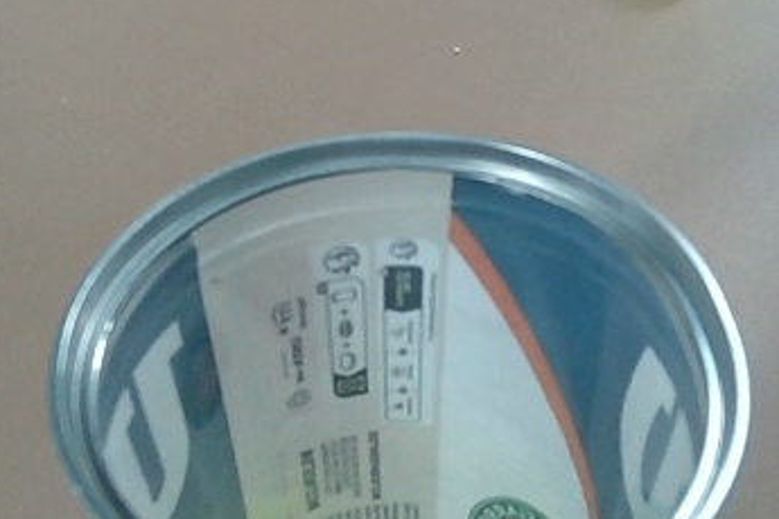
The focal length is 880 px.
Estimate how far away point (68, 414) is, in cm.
9.8
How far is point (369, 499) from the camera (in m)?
0.17
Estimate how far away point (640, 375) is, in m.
0.13
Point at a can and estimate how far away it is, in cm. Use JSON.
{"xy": [398, 396], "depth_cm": 15.3}
